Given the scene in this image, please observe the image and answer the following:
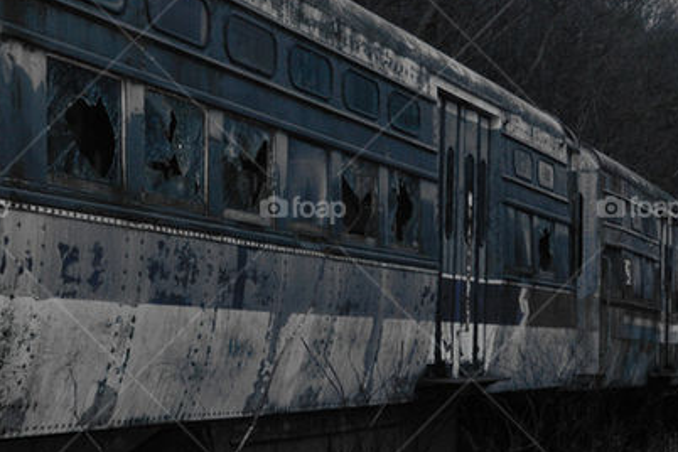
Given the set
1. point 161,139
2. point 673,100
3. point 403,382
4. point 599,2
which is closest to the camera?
point 161,139

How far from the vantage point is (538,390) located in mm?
11114

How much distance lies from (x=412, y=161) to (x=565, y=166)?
3.94m

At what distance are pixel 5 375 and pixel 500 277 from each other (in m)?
5.73

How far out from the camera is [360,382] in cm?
783

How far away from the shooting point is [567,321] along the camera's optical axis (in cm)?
1165

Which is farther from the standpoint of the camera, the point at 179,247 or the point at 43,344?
the point at 179,247

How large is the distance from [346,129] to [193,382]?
209 centimetres

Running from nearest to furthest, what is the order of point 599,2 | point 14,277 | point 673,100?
point 14,277 → point 599,2 → point 673,100

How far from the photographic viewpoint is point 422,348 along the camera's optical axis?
28.5 ft

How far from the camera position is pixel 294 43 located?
6.93m

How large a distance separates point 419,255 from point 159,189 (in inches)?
123

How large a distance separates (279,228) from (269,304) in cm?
40

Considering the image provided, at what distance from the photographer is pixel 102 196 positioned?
5315 mm

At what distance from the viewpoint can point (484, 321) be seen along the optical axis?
380 inches

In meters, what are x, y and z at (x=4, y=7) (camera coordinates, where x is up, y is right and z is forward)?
(0.79, -1.21, 4.77)

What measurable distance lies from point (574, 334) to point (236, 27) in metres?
6.26

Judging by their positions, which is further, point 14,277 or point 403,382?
point 403,382

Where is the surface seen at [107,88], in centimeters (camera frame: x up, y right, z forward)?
(56, -94, 538)

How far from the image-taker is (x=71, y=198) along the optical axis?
5.12 m

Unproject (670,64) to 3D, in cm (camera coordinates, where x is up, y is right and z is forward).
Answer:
(395, 811, 3328)

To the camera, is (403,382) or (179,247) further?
(403,382)

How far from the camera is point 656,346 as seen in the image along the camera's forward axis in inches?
580
